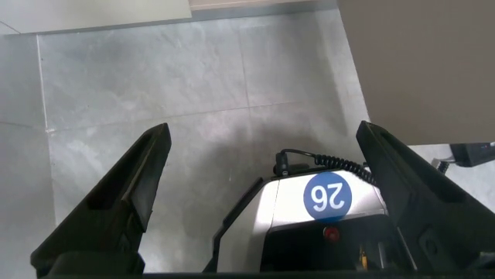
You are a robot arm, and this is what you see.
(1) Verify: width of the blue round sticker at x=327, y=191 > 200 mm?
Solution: No
